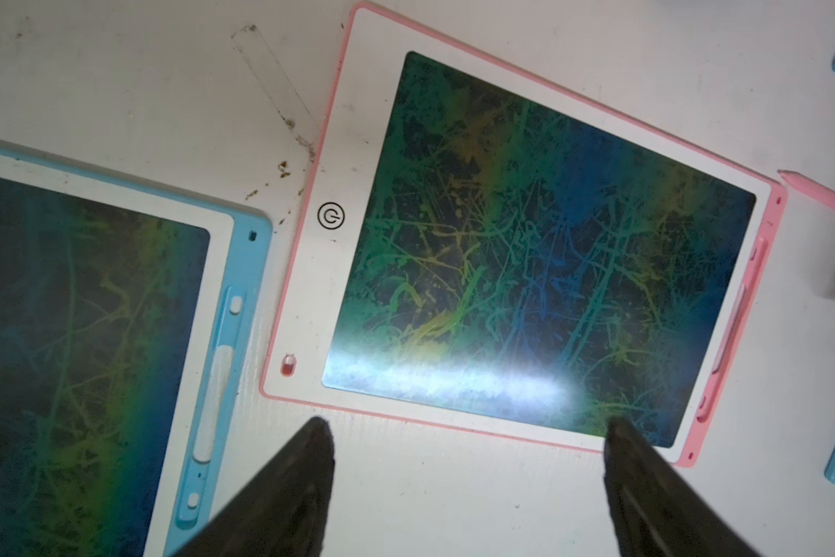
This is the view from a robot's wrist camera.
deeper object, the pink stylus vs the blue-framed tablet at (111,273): The pink stylus.
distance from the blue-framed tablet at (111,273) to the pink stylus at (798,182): 39.8cm.
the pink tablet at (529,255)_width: 19.3cm.
